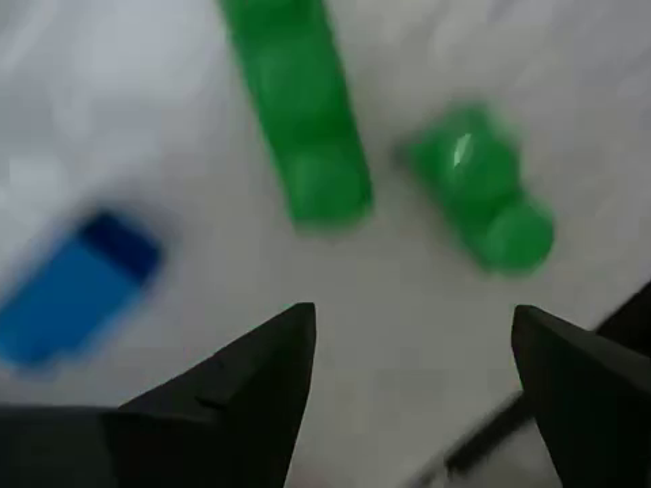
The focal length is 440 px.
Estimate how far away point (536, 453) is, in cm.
24.9
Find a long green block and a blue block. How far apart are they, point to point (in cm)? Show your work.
Long green block: pixel (296, 114), depth ≈ 12.6 cm
Blue block: pixel (65, 290), depth ≈ 13.4 cm
Gap across the image ≈ 8.9 cm
Depth gap = 13.4 - 12.6 = 0.8 cm
Distance = √(gap across the image² + depth gap²) = √(8.9² + 0.8²) = 8.9 cm
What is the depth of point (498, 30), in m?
0.160
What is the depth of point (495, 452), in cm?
24.5
